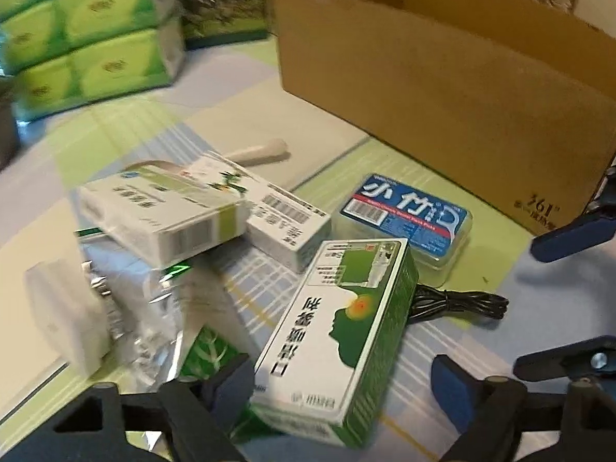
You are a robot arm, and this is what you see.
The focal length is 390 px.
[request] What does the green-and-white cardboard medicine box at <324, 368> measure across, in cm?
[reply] It's about 6.0 cm across.
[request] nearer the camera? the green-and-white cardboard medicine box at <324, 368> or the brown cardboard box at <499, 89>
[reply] The green-and-white cardboard medicine box is nearer the lens.
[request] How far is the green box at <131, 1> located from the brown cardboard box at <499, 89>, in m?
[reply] The distance is about 0.403 m.
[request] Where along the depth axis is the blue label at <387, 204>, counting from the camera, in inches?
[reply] About 10.0 in.
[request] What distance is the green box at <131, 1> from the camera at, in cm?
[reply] It's roughly 31.3 cm from the lens.
